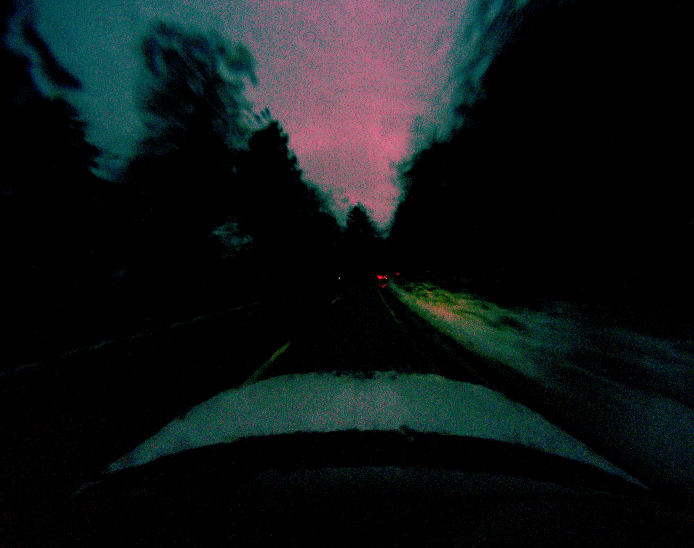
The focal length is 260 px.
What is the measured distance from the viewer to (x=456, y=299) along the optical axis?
978 centimetres

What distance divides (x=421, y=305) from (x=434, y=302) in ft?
3.72

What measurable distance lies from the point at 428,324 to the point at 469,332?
107cm

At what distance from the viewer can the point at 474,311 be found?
7801 mm

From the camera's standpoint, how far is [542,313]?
5533 mm

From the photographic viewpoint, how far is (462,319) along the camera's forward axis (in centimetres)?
812

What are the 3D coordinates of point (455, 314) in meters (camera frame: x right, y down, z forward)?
(3.53, 1.43, 8.87)

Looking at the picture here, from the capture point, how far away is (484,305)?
786 cm

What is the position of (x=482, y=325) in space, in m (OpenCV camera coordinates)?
(3.52, 1.41, 7.01)

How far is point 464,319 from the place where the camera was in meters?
8.01

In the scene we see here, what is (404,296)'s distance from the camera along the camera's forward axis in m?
17.4

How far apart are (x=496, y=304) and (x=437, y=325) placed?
1869 mm

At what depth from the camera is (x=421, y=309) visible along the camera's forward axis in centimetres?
1160

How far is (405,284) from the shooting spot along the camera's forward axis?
2402cm

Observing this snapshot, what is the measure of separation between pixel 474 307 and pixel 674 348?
5.03 meters

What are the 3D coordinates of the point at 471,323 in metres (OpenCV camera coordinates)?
(3.44, 1.46, 7.47)
